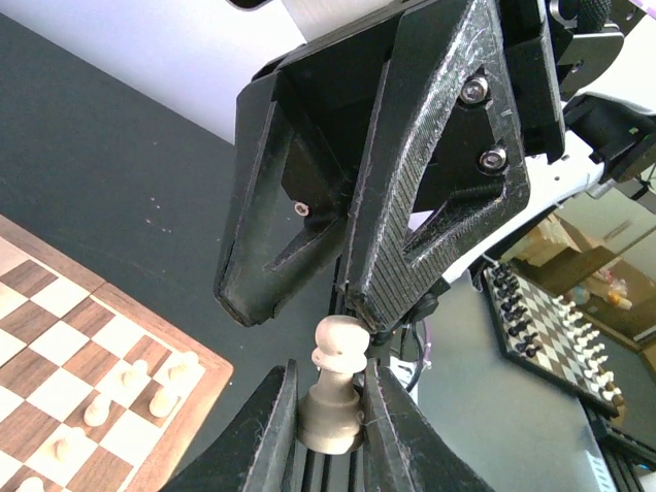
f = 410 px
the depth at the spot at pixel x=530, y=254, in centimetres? Around 314.3 centimetres
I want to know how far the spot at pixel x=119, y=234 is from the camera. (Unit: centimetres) Around 44.5 centimetres
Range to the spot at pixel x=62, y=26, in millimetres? Around 660 millimetres
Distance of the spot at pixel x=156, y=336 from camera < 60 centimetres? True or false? True
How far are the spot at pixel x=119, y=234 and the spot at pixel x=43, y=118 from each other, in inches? Around 8.0 inches
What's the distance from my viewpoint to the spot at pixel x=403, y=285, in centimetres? Around 8.9 centimetres
